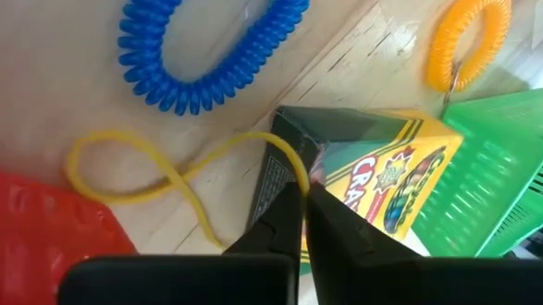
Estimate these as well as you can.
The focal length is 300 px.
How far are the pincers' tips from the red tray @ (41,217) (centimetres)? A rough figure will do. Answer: Looks like 8 centimetres.
